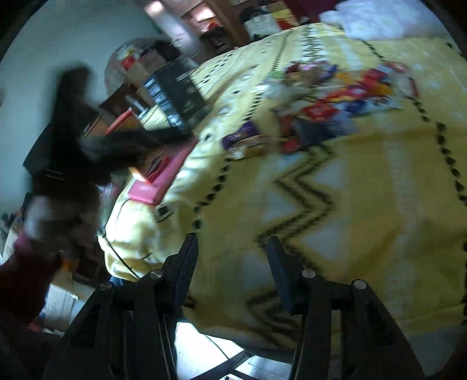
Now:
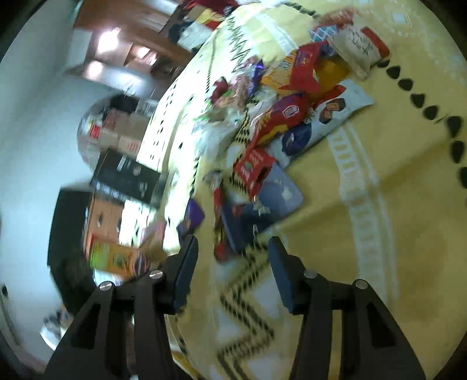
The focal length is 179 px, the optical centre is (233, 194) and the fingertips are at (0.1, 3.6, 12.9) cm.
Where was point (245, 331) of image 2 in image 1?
[299, 208]
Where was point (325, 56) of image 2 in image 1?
[382, 80]
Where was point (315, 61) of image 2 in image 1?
[377, 78]
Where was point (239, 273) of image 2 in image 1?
[299, 165]
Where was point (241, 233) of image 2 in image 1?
[308, 137]
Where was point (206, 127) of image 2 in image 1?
[276, 84]
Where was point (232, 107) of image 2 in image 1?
[302, 81]
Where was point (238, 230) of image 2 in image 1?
[306, 136]
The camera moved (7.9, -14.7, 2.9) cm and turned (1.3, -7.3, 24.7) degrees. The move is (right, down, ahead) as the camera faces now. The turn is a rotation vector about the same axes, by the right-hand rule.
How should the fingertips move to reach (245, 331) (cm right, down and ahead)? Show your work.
Same point in image 1: (299, 208)
Lens distortion: too large to triangulate
Depth by eye: about 13.5 cm
Right of the camera: about 1.2 cm
Down from the camera: about 13.1 cm
From the fingertips = (right, down, depth) - fingertips = (1.2, 13.1, 13.5) - (0.1, 3.6, 12.9) = (1.1, 9.5, 0.6) cm
Between the fingers? no
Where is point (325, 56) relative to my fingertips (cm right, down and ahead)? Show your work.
Same point in image 1: (382, 80)
Lens distortion: too large to triangulate
Depth by eye: about 12.7 cm
Right of the camera: about 9.7 cm
Down from the camera: about -14.5 cm
From the fingertips = (right, down, depth) - fingertips = (9.7, -14.5, 12.7) - (0.1, 3.6, 12.9) = (9.6, -18.1, -0.2) cm
Between the fingers? no
